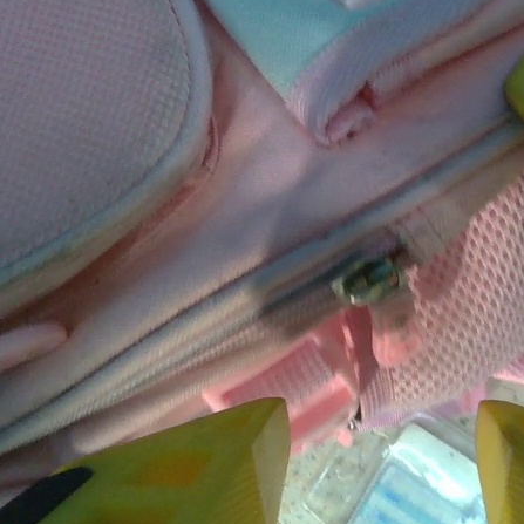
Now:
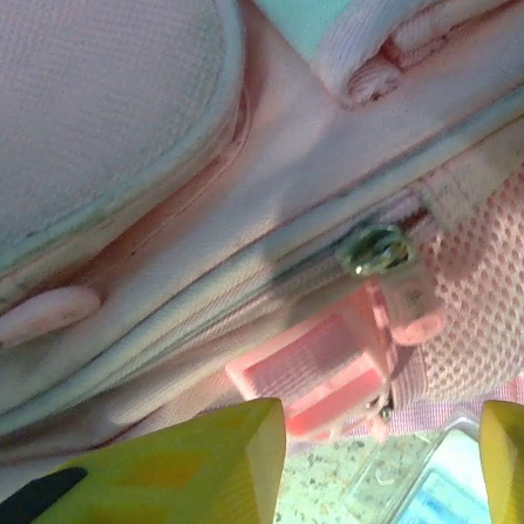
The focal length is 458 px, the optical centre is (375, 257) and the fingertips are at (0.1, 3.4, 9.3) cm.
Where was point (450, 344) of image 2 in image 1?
[416, 360]
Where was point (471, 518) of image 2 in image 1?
[427, 506]
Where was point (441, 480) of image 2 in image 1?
[398, 472]
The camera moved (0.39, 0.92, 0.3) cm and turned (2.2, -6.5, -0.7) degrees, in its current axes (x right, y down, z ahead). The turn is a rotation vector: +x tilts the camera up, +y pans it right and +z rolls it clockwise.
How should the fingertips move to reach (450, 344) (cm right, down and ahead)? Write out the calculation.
Match in image 1: (416, 360)
Lens distortion: small
Corrected for the turn = (416, 360) rotated by (-2.2, 6.5, 0.7) degrees = (468, 381)
Shift in y = 381 − 344 = 37 px
Pixels from centre = 381 − 257 = 124 px
Depth = (focal length × move down − pixels from centre × move ahead) ÷ shift = (458 × 0.92 − 124 × 0.3) ÷ 37 = (421.36 − 37.2) ÷ 37 = 384.16 ÷ 37 = 10.4 cm
Right of the camera = (x − centre x) × depth ÷ focal length = (450 − 375) × 10.4 ÷ 458 = 1.7 cm
Down from the camera = (y − centre y) × depth ÷ focal length = (344 − 257) × 10.4 ÷ 458 = 2.0 cm
Offset = (right, down, depth) − fingertips = (1.7, 2.0, 10.4) − (0.1, 3.4, 9.3) = (1.6, -1.4, 1.1) cm
Between the fingers? no
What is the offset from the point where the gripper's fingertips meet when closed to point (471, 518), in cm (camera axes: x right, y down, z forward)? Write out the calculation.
Match in image 1: (427, 506)
Lens distortion: small
Corrected for the turn = (427, 506) rotated by (-2.2, 6.5, 0.7) degrees = (479, 535)
Shift in y = 535 − 518 = 17 px
Pixels from centre = 535 − 257 = 278 px
Depth = (focal length × move down − pixels from centre × move ahead) ÷ shift = (458 × 0.92 − 278 × 0.3) ÷ 17 = (421.36 − 83.4) ÷ 17 = 337.96 ÷ 17 = 19.9 cm
Right of the camera ≈ 4.3 cm
Down from the camera ≈ 11.5 cm
Offset = (right, down, depth) − fingertips = (4.3, 11.5, 19.9) − (0.1, 3.4, 9.3) = (4.2, 8.1, 10.6) cm
Between the fingers? no
